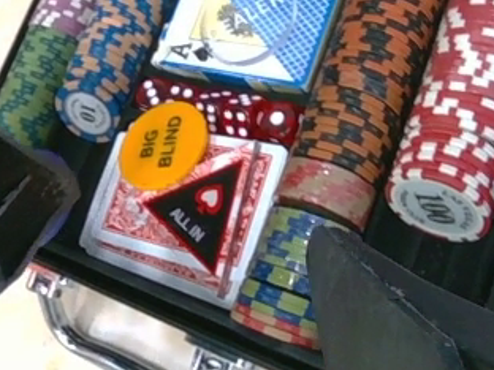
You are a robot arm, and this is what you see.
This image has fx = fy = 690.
From the viewpoint of this photo, the yellow BIG BLIND token is 33.1 cm away.
The yellow BIG BLIND token has a width of 4.8 cm.
